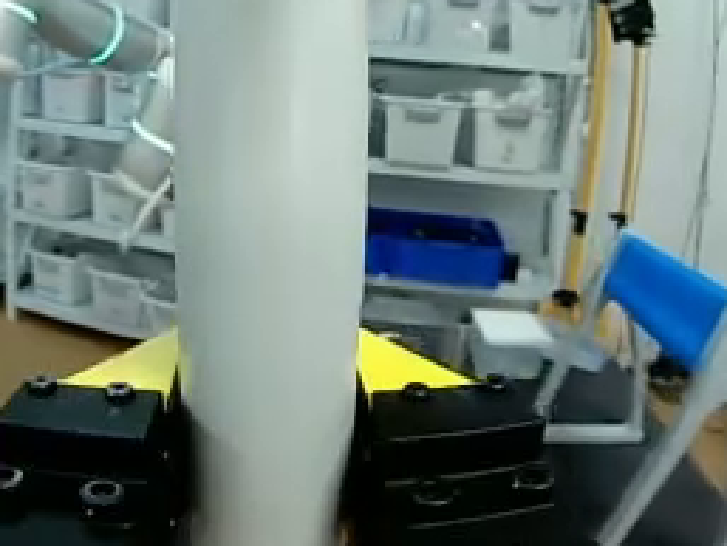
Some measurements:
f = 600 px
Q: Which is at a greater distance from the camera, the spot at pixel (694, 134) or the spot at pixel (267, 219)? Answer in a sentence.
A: It's the spot at pixel (694, 134).
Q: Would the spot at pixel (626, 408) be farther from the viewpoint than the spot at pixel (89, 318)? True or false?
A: false
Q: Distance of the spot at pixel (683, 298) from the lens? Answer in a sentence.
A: The depth is 1.5ft.
